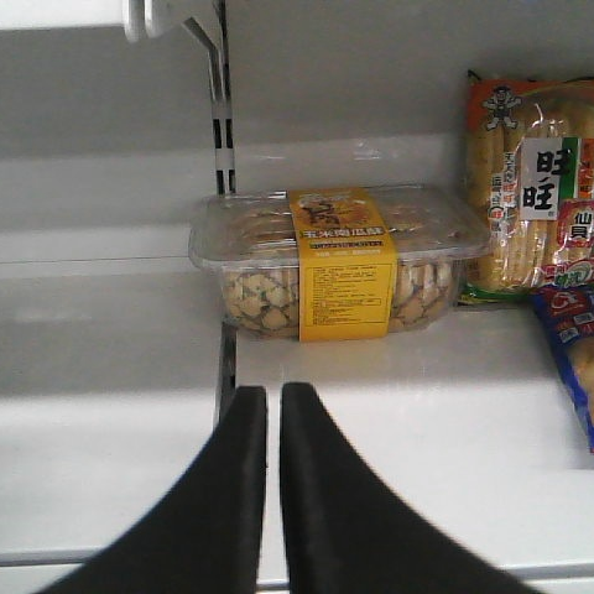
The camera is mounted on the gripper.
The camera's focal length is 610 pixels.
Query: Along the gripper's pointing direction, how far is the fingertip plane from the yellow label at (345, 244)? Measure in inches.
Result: 13.5 inches
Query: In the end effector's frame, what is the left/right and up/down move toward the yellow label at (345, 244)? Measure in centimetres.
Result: right by 6.2 centimetres, down by 7.4 centimetres
